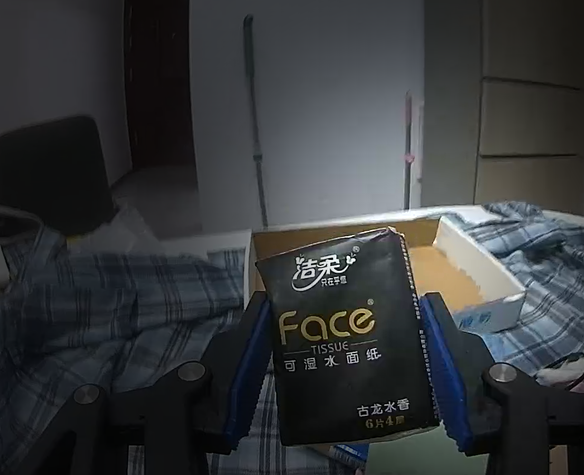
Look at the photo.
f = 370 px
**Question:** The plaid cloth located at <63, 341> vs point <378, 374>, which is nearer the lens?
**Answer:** Point <378, 374>

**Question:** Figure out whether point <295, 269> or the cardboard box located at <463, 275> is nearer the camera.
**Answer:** Point <295, 269>

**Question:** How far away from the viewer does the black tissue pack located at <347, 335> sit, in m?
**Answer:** Approx. 0.103m

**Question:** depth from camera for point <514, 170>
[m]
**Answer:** Approx. 1.052m

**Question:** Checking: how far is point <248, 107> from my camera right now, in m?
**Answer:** Approx. 1.377m

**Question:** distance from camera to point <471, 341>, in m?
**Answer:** Approx. 0.083m

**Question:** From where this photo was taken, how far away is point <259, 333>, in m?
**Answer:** Approx. 0.099m

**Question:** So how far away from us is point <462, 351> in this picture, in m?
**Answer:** Approx. 0.080m

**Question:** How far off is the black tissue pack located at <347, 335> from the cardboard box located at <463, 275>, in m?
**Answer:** Approx. 0.334m

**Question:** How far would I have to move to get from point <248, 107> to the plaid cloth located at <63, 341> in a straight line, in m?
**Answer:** Approx. 1.250m

